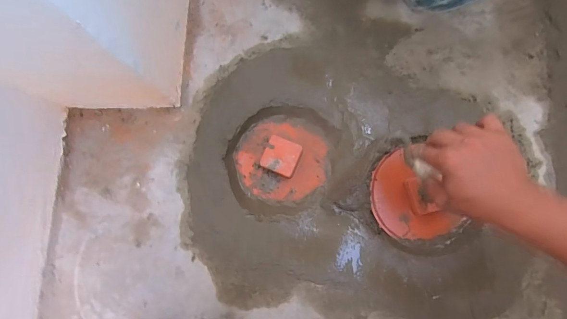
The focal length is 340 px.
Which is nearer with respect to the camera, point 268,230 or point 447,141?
point 447,141

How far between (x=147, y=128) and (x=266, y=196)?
0.777 ft

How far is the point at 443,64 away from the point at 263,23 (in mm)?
316

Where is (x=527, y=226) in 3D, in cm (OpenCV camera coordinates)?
(24.0, 6.6, 33.5)

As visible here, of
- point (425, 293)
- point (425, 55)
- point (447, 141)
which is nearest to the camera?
point (447, 141)

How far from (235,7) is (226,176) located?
30.3cm

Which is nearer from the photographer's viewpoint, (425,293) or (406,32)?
(425,293)

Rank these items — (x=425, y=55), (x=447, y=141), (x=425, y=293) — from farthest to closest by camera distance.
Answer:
(x=425, y=55), (x=425, y=293), (x=447, y=141)

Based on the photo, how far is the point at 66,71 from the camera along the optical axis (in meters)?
0.56

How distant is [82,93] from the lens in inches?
22.57

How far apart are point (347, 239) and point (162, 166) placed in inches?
12.89

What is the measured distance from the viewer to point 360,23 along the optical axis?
58.4 centimetres

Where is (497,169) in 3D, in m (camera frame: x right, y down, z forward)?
(0.225, 0.011, 0.357)

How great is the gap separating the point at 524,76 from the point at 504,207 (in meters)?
0.32

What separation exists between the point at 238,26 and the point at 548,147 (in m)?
0.55

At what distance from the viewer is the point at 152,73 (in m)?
0.53

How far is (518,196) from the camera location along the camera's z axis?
344mm

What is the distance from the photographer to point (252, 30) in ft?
1.96

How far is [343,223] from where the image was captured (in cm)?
53.7

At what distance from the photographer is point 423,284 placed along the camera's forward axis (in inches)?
20.31

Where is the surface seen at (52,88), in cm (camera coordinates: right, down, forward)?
(-37.5, -11.6, 54.9)

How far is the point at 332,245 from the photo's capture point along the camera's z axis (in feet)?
1.74

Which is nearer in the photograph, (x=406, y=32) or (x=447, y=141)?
(x=447, y=141)
